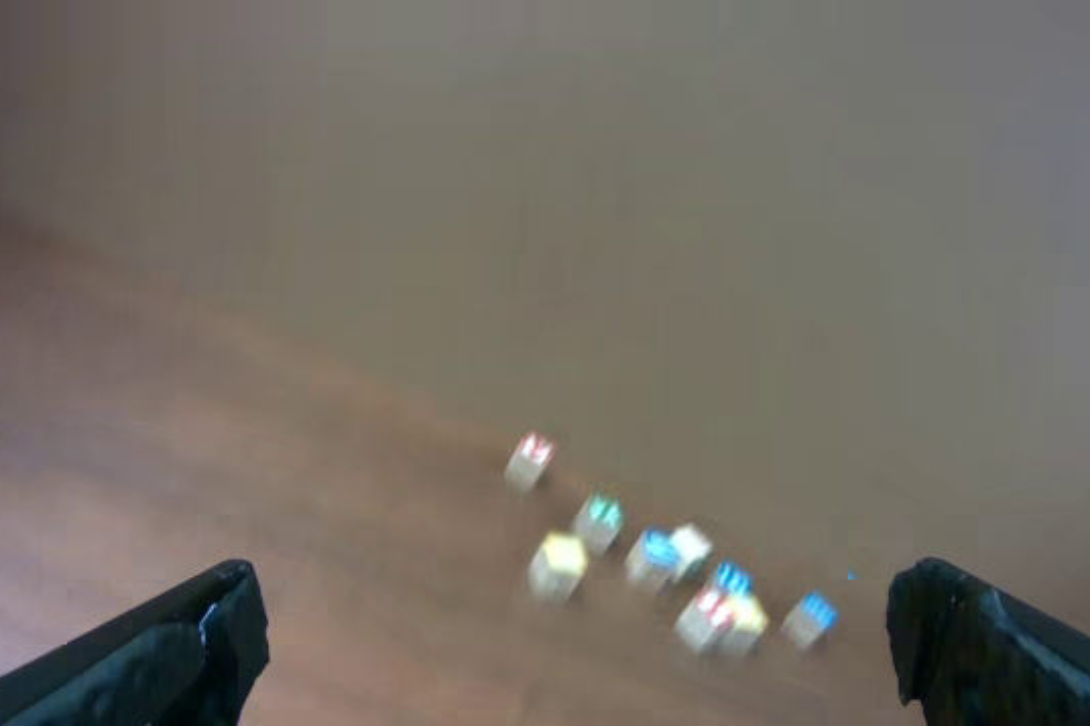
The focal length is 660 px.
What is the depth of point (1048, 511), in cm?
68.7
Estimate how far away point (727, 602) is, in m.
0.539
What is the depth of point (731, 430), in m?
0.666
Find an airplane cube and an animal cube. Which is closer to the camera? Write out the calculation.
Airplane cube: at (812, 617), depth ≈ 59.8 cm
Animal cube: at (558, 566), depth ≈ 49.2 cm
Depths: 49.2 < 59.8
Closer to the camera: animal cube
